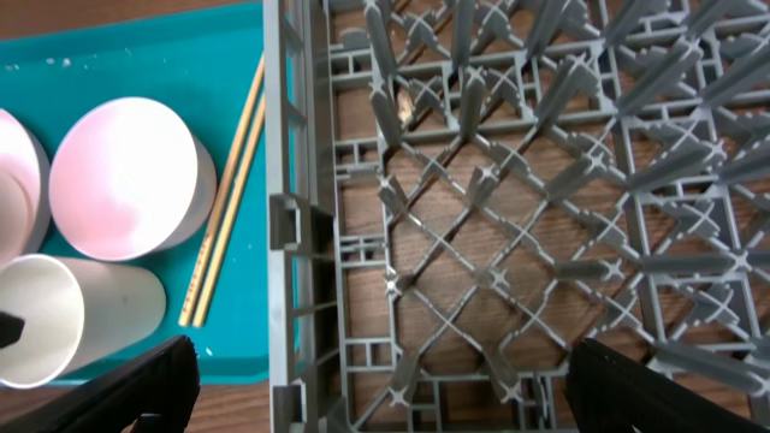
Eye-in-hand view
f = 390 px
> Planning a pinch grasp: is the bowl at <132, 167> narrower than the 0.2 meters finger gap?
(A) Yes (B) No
(A) Yes
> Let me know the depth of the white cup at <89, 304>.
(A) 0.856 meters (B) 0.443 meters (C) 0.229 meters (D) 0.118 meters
(C) 0.229 meters
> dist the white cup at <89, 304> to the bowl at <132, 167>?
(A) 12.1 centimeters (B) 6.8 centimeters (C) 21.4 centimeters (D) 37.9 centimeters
(A) 12.1 centimeters
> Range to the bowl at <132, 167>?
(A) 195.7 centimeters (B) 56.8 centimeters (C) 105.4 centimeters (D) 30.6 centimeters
(D) 30.6 centimeters
